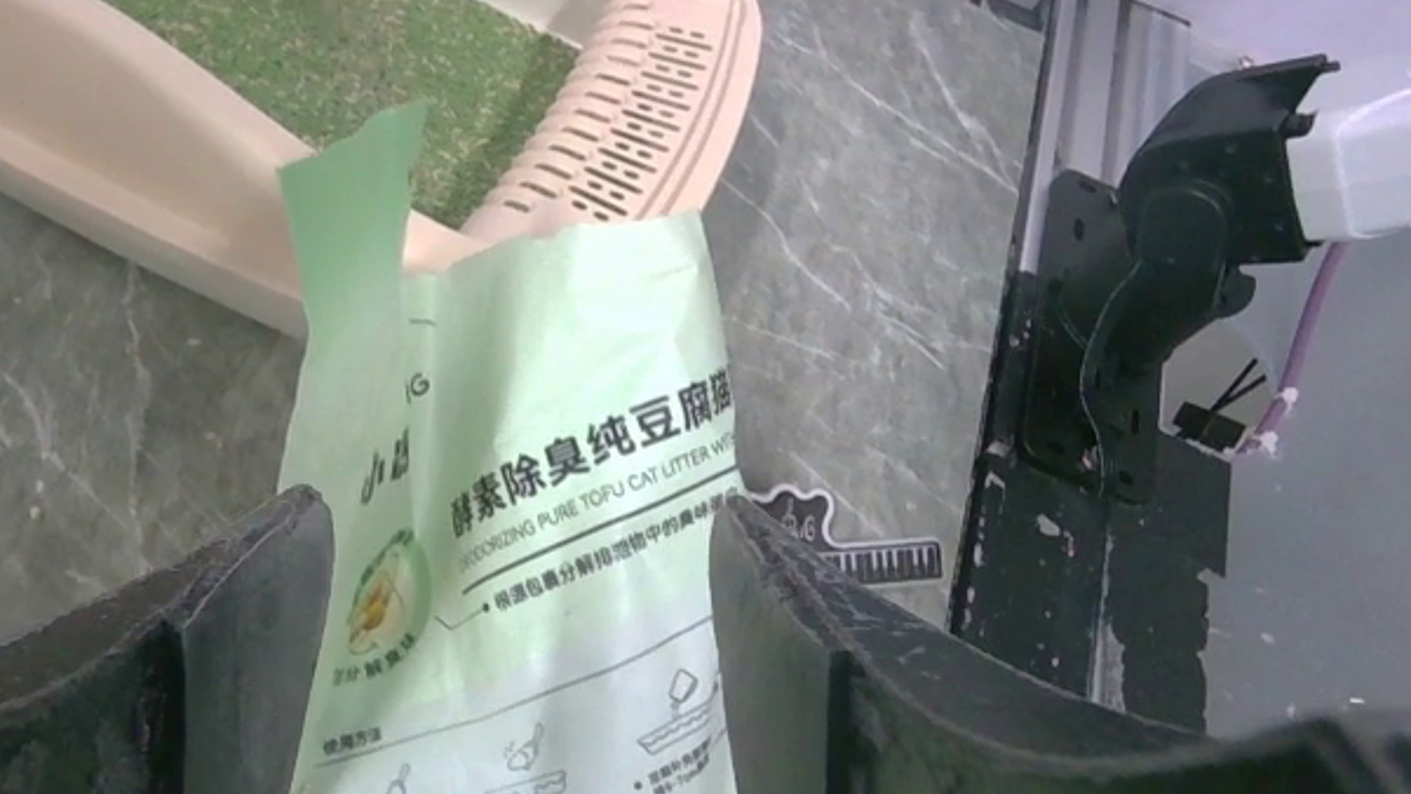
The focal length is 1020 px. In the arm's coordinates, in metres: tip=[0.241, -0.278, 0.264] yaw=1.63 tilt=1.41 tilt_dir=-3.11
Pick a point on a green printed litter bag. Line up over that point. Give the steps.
Green printed litter bag: pixel (510, 442)
Spot straight below the gripper: (440, 721)
Offset right in the image ≈ 0.012 m
Offset up in the image ≈ 0.065 m
Image right, in the arm's axes = (cos(yaw), sin(yaw)) = (cos(1.63), sin(1.63)) = (-0.059, 0.998)
Image up, in the arm's axes = (-sin(yaw), cos(yaw)) = (-0.998, -0.059)
Move = offset right × image right + offset up × image up = 0.012 × (-0.059, 0.998) + 0.065 × (-0.998, -0.059) = (-0.066, 0.008) m
Target = tip + move = (0.241, -0.278) + (-0.066, 0.008) = (0.175, -0.270) m
Distance to move = √((-0.066)² + 0.008²) = 0.066 m
Lined up before moving (within 0.02 m)? 0.066 ≥ 0.02, so no
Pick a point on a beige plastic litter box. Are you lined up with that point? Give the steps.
Beige plastic litter box: pixel (97, 83)
Spot straight below the gripper: (440, 721)
Offset right in the image ≈ -0.130 m
Offset up in the image ≈ 0.194 m
Image right, in the arm's axes = (cos(yaw), sin(yaw)) = (cos(1.63), sin(1.63)) = (-0.059, 0.998)
Image up, in the arm's axes = (-sin(yaw), cos(yaw)) = (-0.998, -0.059)
Move = offset right × image right + offset up × image up = -0.130 × (-0.059, 0.998) + 0.194 × (-0.998, -0.059) = (-0.186, -0.141) m
Target = tip + move = (0.241, -0.278) + (-0.186, -0.141) = (0.055, -0.419) m
Distance to move = √((-0.186)² + (-0.141)²) = 0.233 m
Lined up (within 0.02 m)? 0.233 ≥ 0.02, so no
